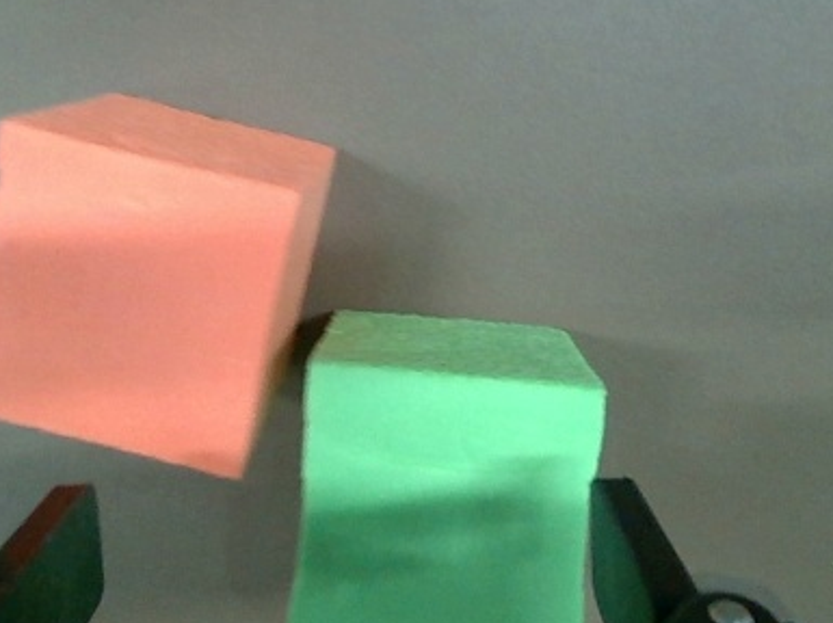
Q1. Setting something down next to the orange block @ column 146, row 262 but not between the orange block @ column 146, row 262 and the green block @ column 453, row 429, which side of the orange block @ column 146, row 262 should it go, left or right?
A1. left

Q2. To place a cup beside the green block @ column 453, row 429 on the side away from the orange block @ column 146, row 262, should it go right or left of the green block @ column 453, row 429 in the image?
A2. right

